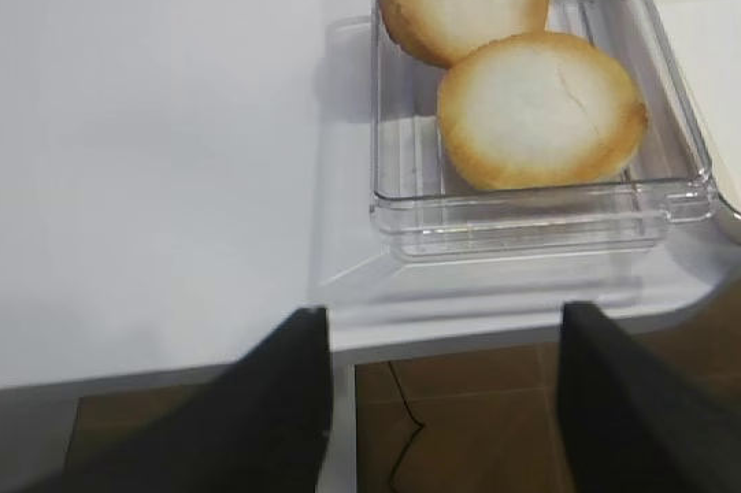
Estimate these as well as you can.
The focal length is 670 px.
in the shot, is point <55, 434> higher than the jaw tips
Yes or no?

no

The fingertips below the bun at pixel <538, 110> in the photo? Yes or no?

yes

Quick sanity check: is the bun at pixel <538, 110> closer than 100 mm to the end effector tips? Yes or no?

no

